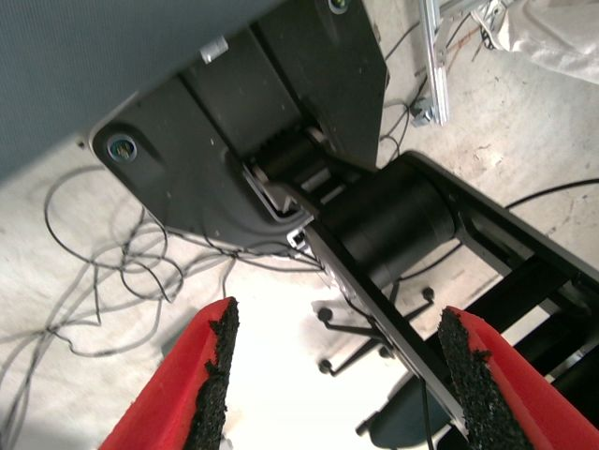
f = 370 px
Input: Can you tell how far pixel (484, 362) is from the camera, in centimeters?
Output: 7.4 centimeters
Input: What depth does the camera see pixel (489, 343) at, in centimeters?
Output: 7.8 centimeters
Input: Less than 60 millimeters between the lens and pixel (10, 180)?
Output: no
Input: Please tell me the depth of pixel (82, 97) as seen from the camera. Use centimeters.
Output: 11.5 centimeters
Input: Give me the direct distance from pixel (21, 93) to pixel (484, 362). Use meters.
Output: 0.144 meters
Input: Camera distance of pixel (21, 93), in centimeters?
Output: 10.8 centimeters
